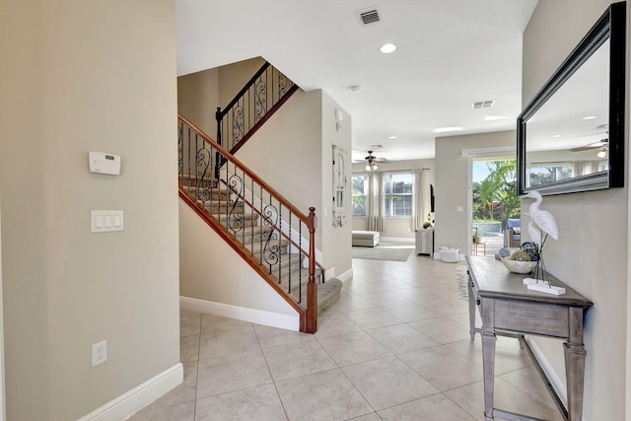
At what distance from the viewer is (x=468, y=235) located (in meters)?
6.71

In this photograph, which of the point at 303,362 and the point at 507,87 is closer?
the point at 303,362

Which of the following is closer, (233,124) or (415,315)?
(415,315)

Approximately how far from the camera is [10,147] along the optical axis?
4.10 ft

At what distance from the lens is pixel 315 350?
2547 millimetres

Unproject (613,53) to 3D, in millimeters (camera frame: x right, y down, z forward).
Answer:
(1252, -658, 1224)

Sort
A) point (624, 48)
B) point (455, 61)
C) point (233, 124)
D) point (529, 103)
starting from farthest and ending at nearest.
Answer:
point (233, 124) → point (455, 61) → point (529, 103) → point (624, 48)

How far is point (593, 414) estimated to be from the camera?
1428 millimetres

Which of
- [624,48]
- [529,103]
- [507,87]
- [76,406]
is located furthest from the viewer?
[507,87]

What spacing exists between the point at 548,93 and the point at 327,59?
212 cm

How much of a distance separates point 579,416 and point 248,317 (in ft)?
8.73

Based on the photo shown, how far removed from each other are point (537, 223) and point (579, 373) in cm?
78

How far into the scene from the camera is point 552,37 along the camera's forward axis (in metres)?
1.98

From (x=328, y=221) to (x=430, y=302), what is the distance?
5.75ft

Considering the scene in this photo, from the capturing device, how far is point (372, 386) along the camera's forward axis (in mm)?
2027

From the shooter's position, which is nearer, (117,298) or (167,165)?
(117,298)

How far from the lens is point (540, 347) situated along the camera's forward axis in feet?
7.51

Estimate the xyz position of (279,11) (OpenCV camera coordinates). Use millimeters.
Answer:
(-299, -1654, 2420)

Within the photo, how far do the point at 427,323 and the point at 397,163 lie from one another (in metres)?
8.23

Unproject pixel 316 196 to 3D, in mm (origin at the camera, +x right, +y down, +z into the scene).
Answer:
(21, -195, 4125)

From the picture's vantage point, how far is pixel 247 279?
3.17 metres

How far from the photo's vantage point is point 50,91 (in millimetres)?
1391

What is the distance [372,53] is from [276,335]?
306cm
